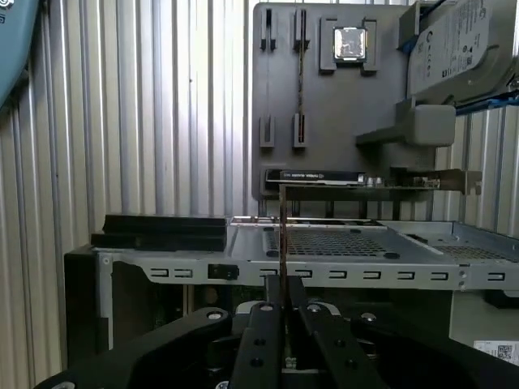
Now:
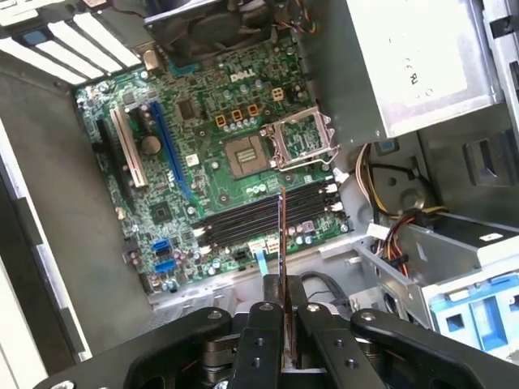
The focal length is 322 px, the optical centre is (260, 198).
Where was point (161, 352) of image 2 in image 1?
on the gripper
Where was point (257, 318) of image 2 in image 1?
on the gripper
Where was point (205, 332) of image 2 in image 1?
on the gripper
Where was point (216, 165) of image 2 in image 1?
hidden
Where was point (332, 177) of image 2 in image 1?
hidden
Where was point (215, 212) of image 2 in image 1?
hidden
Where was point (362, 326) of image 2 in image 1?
on the gripper
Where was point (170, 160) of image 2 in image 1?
hidden
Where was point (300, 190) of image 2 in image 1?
hidden
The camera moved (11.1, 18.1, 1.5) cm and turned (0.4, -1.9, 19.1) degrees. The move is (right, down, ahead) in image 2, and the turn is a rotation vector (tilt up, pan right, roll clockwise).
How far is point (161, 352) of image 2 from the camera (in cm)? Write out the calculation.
Same point in image 1: it moves with the camera, so can't triangulate
Depth ≈ 8.9 cm
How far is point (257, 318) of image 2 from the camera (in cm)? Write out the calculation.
Same point in image 1: it moves with the camera, so can't triangulate
Depth ≈ 10.7 cm
